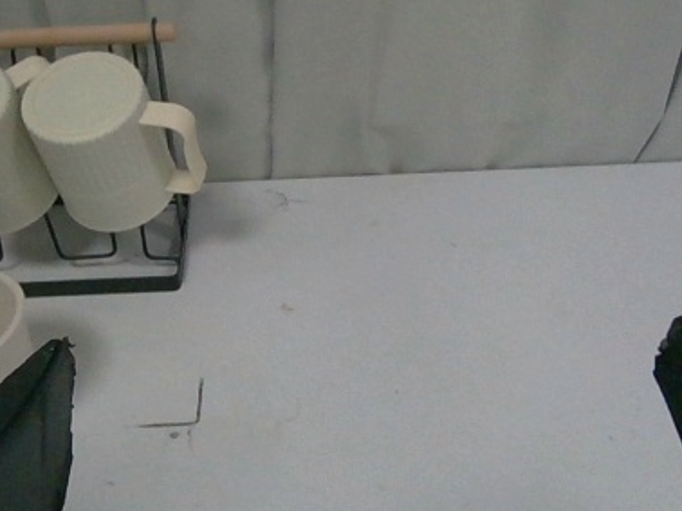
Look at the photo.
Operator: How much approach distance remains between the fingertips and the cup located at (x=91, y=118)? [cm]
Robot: 30.5 cm
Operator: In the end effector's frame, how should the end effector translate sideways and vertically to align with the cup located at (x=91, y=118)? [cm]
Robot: Left by 11.8 cm; down by 10.8 cm
